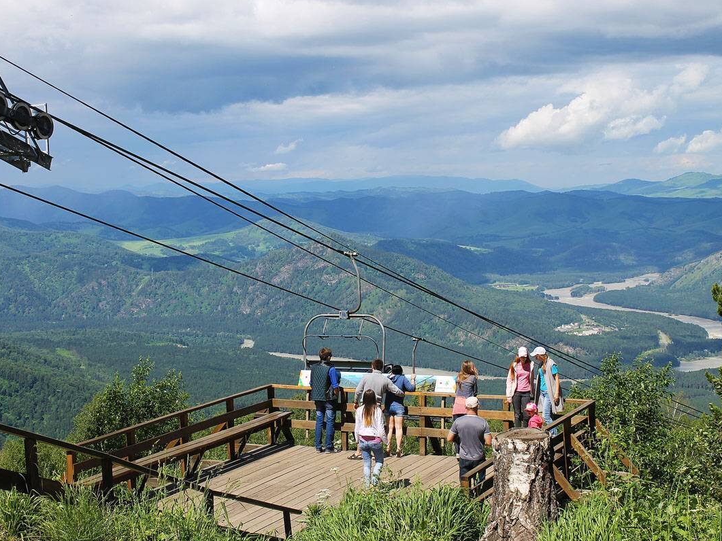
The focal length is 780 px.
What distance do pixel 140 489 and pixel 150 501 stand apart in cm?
233

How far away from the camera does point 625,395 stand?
26.0 meters

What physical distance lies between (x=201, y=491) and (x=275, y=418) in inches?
215

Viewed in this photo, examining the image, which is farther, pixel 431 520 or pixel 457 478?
pixel 457 478

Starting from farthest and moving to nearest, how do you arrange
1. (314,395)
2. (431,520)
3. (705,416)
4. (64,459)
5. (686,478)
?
(64,459) → (705,416) → (314,395) → (686,478) → (431,520)

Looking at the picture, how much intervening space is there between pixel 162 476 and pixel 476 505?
13.3ft

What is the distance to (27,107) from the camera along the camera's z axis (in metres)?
10.6

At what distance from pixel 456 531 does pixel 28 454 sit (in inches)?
193

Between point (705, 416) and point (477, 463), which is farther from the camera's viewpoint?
point (705, 416)

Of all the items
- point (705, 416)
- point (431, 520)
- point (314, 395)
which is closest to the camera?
point (431, 520)

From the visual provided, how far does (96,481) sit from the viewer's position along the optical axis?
11.1 meters

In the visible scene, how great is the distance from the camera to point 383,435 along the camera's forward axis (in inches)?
478

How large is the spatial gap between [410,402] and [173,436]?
47355 millimetres

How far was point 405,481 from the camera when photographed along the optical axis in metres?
12.8

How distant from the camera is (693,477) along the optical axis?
49.4 ft

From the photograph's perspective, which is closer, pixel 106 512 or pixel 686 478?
pixel 106 512

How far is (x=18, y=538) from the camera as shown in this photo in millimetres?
8197

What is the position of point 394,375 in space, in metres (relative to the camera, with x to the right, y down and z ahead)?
(0.63, 1.99, 14.83)

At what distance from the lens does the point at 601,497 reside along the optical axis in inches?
345

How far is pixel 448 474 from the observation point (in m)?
13.3

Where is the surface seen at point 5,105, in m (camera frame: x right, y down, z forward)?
(-4.64, -2.17, 10.18)

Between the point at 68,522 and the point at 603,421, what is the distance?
1971 cm

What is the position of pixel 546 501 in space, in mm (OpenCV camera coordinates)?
(2050, 2560, 8698)
